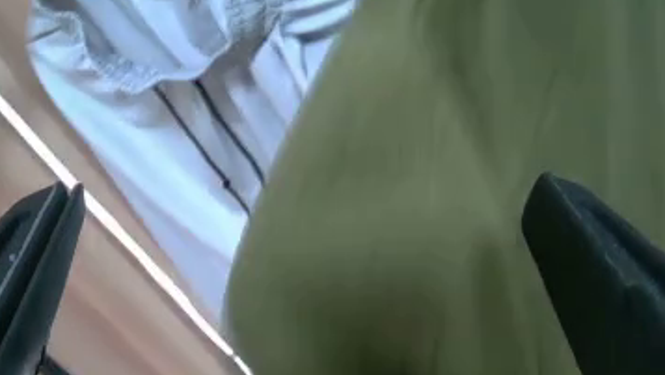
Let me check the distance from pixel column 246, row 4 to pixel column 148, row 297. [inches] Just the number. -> 27.2
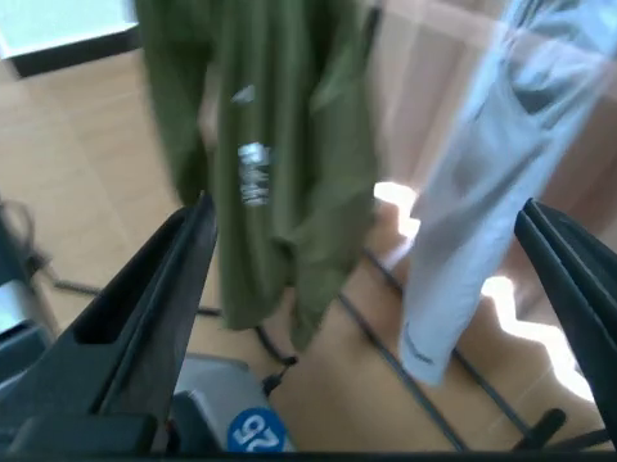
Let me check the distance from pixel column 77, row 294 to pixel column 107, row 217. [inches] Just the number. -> 10.2
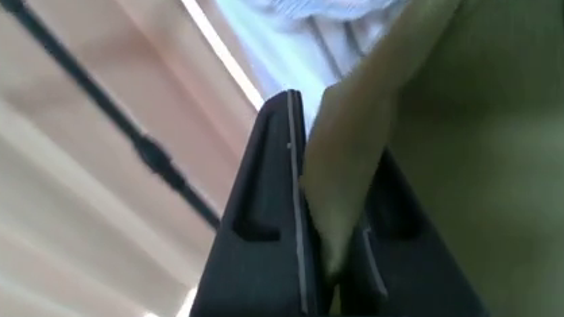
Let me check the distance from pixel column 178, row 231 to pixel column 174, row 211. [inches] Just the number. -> 3.2
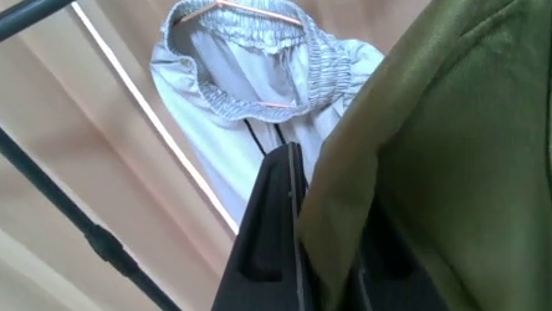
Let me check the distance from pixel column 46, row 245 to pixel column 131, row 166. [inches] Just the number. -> 10.2
